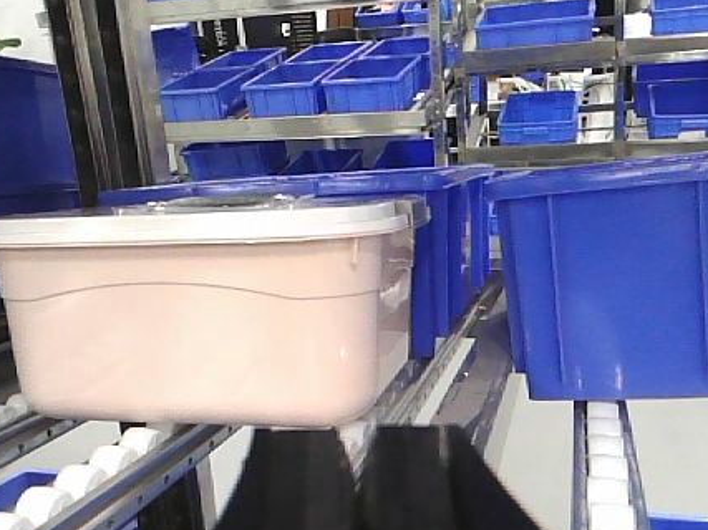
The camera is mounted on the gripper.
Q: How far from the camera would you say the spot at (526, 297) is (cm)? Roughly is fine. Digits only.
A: 61
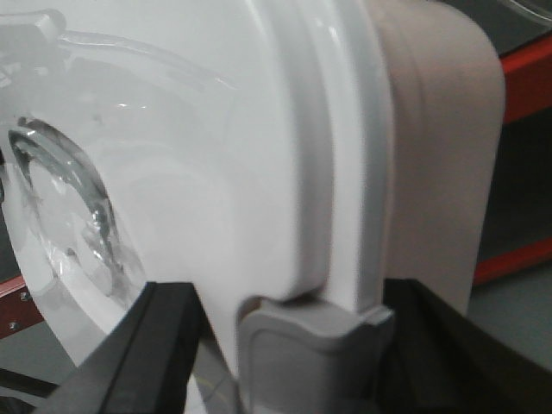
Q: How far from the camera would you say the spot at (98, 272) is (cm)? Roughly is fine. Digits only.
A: 19
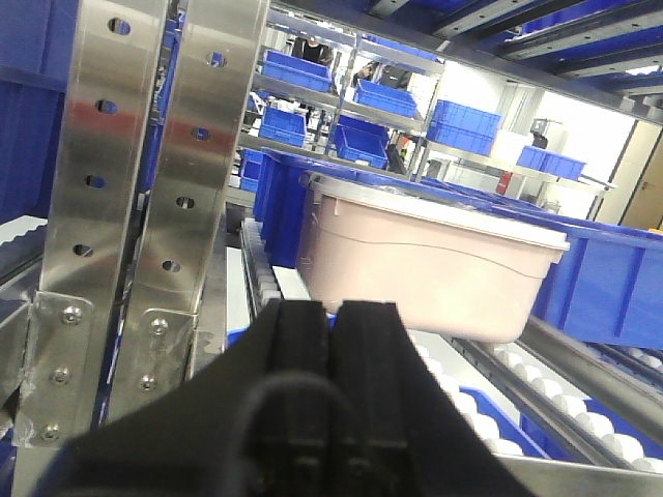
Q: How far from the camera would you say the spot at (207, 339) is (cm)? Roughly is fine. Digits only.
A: 35
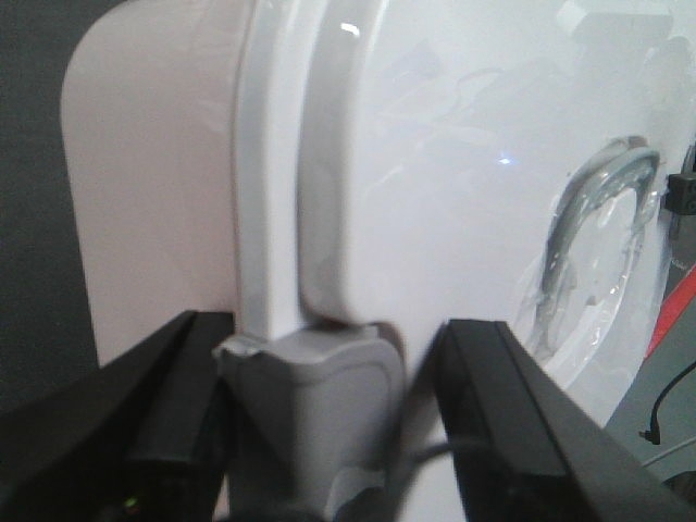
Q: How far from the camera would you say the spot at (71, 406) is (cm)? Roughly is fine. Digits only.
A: 8
